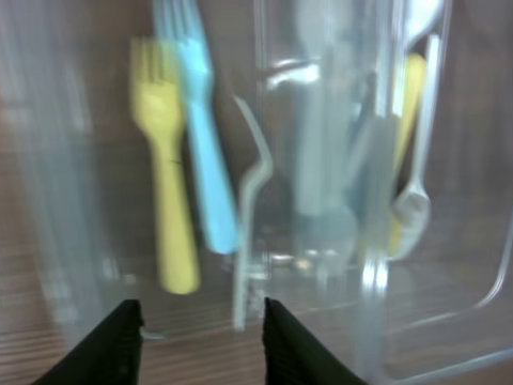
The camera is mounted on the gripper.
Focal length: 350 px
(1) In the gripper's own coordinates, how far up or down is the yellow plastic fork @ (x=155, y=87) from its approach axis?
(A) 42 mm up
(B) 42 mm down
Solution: A
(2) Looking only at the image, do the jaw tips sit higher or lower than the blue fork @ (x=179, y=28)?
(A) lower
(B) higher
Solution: A
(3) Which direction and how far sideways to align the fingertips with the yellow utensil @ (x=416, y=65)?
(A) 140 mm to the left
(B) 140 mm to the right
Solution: B
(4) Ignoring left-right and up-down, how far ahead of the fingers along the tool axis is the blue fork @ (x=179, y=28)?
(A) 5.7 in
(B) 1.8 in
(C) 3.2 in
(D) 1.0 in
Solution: A
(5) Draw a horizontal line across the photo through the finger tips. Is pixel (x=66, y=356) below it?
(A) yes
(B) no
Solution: A
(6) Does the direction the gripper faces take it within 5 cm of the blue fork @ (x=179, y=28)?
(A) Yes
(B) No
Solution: B
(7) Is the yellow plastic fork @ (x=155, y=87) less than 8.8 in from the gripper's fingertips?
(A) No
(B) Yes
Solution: B
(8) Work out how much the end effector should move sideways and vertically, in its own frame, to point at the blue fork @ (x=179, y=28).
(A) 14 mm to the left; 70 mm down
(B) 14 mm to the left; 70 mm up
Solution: B
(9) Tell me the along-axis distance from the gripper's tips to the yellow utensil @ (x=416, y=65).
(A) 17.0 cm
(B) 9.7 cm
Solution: A
